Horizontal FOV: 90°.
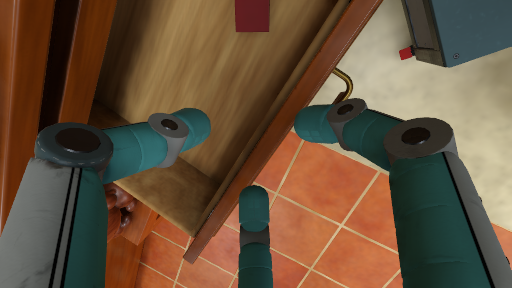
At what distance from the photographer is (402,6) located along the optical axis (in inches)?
30.71

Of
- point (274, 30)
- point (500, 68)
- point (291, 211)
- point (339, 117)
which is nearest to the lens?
point (339, 117)

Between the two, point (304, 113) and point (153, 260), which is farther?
point (153, 260)

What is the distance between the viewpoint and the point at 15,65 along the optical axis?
16.4 centimetres

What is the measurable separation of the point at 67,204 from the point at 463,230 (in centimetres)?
10.0

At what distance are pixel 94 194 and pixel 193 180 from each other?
334mm

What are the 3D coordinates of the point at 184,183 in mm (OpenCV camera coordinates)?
(-108, 60, 389)

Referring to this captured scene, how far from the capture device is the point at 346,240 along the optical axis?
3.718ft

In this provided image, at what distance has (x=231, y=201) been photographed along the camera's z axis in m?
0.263

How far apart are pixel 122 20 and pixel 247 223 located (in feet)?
1.171

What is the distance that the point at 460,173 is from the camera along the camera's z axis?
0.246ft

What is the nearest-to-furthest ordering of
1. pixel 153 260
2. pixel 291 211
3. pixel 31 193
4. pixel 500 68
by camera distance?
pixel 31 193, pixel 500 68, pixel 291 211, pixel 153 260

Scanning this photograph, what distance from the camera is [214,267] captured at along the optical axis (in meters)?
1.439

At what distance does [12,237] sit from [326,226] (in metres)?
1.188

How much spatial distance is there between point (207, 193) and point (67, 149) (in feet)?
1.065

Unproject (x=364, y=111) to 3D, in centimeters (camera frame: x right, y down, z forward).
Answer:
(5.0, -1.5, 11.8)

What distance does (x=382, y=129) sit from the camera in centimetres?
10.2

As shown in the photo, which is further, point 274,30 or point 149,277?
point 149,277

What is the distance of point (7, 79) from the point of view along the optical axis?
16.7 cm

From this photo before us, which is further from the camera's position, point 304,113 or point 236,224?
point 236,224

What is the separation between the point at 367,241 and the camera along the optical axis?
1.106 m

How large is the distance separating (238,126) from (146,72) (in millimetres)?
163

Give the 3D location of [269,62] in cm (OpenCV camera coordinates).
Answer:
(1.8, -10.6, 33.4)
